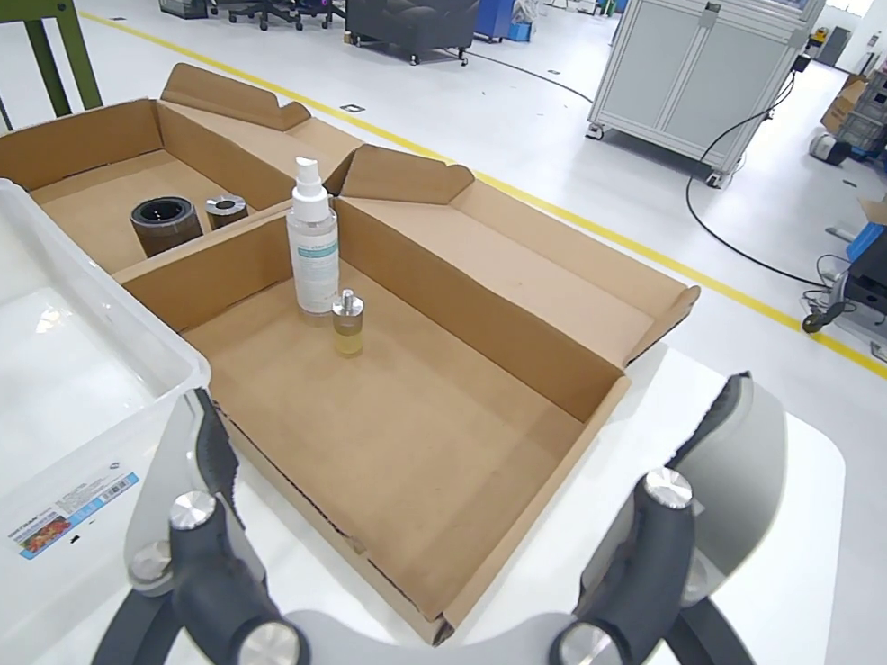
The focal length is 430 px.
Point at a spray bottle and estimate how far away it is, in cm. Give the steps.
Location: (314, 251)
Endpoints: (289, 238), (337, 235)
Span in pixels = √((337 − 289)² + (238 − 235)²) = 48 px
Physical span ≈ 3.8 cm
Distance from the camera = focal length × physical span / span in pixels = 430 × 3.8 / 48 = 34.0 cm
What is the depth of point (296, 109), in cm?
69.3
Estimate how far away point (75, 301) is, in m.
0.366
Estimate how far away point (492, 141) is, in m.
2.424
